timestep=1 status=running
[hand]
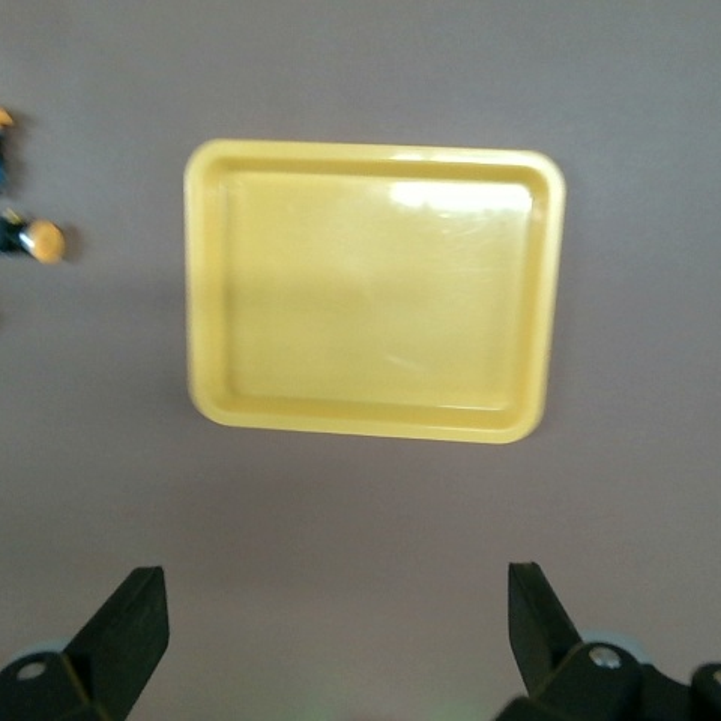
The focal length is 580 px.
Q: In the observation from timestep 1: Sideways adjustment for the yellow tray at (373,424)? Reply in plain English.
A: 0.5 inches right to line up with the yellow tray at (373,424).
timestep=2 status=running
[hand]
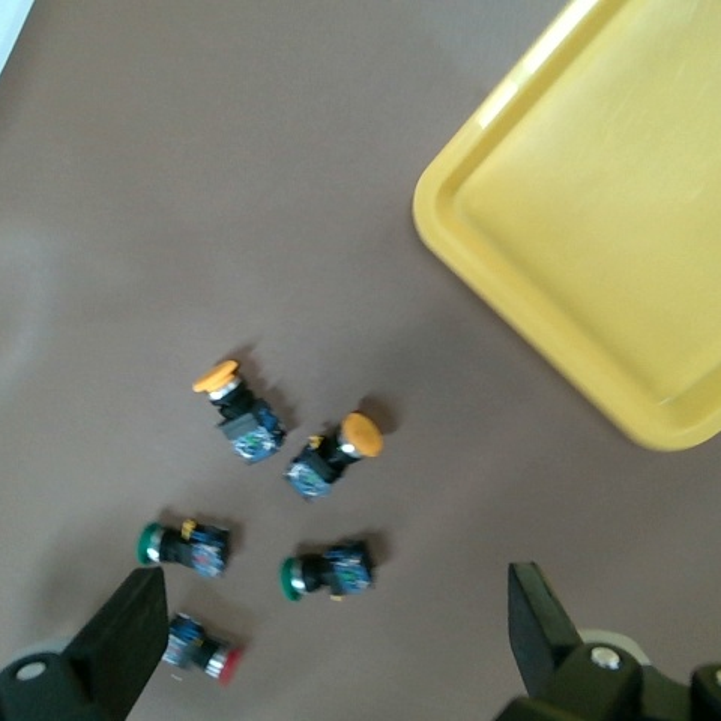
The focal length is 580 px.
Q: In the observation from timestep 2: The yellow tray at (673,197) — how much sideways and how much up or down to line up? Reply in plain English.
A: 8.0 inches right and 5.6 inches up to line up with the yellow tray at (673,197).
